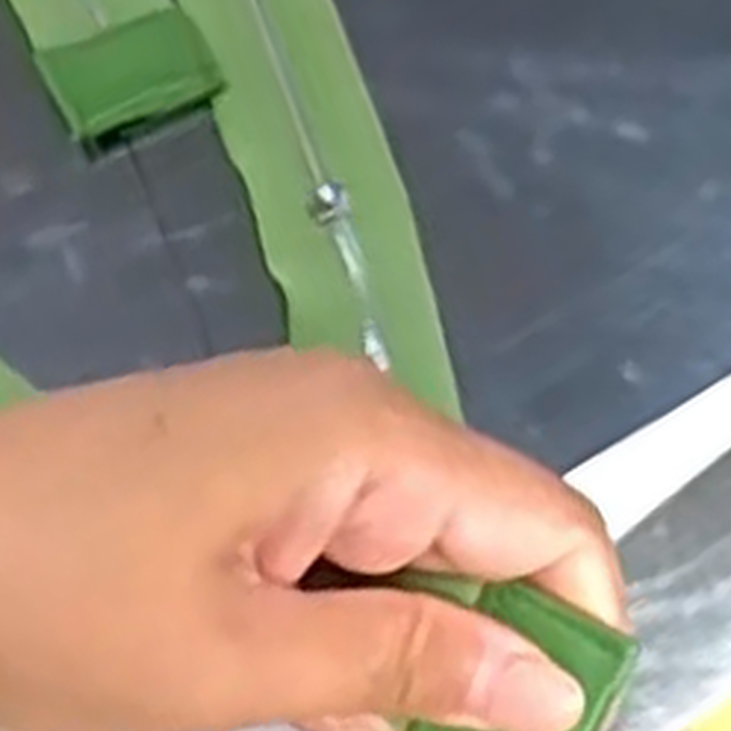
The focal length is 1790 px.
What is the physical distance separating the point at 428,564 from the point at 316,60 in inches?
6.06

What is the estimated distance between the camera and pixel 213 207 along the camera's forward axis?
0.382 m

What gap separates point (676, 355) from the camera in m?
0.354

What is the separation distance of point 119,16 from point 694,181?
13.4cm

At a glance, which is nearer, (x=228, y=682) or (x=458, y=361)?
(x=228, y=682)

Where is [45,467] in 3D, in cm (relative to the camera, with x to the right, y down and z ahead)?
(-4.7, 1.5, 26.5)

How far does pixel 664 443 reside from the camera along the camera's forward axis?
34.3 centimetres

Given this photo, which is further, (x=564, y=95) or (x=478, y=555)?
(x=564, y=95)

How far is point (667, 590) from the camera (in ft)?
1.064

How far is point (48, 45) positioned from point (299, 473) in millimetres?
174

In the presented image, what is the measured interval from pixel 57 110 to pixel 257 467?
0.163 metres

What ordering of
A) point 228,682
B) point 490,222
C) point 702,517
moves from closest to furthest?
1. point 228,682
2. point 702,517
3. point 490,222

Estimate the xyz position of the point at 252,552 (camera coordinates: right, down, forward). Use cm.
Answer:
(-1.7, 2.8, 27.0)

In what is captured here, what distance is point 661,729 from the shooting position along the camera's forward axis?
0.311 metres

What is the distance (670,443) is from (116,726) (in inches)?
5.16

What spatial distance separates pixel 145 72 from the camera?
401mm

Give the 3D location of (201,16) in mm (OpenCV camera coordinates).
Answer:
(-37, -78, 409)

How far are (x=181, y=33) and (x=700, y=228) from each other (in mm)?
124

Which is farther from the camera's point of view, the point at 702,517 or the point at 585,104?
the point at 585,104

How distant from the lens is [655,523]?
1.091ft

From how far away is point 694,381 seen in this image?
1.150 feet

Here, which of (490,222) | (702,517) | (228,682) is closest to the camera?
(228,682)

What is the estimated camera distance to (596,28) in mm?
402
